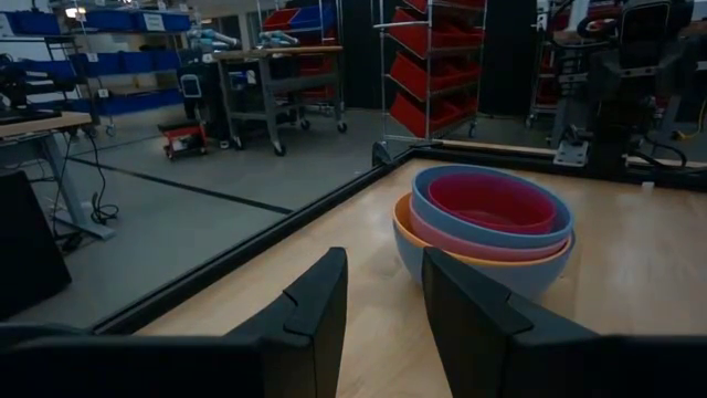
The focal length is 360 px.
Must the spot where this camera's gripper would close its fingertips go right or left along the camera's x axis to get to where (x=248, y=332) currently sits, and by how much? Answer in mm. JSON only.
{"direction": "left", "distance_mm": 28}

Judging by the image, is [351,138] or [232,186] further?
[351,138]

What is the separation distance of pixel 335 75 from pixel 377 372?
4.317m

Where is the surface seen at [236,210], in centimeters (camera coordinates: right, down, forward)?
(-79.7, 5.2, 238.9)

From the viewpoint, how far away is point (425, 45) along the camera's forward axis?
9.418 feet

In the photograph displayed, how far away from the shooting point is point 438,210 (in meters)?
0.322

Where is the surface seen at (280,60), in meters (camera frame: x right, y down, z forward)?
(-0.849, -1.590, 3.977)

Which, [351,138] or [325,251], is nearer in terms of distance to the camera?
[325,251]

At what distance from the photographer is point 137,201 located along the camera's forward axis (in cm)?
261.9

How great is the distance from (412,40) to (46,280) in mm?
2814

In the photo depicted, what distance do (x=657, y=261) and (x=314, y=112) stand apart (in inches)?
196.40

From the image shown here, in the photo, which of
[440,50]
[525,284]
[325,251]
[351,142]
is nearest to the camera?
[525,284]

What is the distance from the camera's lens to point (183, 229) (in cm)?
217.8

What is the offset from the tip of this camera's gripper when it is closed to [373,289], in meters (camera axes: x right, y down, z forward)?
(0.009, 0.074, 0.279)

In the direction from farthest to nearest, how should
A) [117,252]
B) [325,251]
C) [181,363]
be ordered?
[117,252]
[325,251]
[181,363]

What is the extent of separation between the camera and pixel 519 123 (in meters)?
4.158

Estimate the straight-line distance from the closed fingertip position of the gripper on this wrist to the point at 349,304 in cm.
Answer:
27.2

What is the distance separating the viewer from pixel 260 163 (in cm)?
334.5

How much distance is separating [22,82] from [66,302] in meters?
1.312

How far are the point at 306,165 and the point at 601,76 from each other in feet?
9.525

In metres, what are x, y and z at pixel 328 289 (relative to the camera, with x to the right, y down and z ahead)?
(-0.006, 0.018, 0.077)

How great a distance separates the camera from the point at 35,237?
5.004 ft

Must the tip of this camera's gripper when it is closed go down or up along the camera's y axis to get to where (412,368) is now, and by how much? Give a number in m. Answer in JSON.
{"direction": "down", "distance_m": 0.116}

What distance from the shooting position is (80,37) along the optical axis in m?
4.310

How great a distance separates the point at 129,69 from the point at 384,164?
518.0cm

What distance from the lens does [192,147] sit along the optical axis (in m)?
3.800

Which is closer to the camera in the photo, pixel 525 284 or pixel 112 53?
pixel 525 284
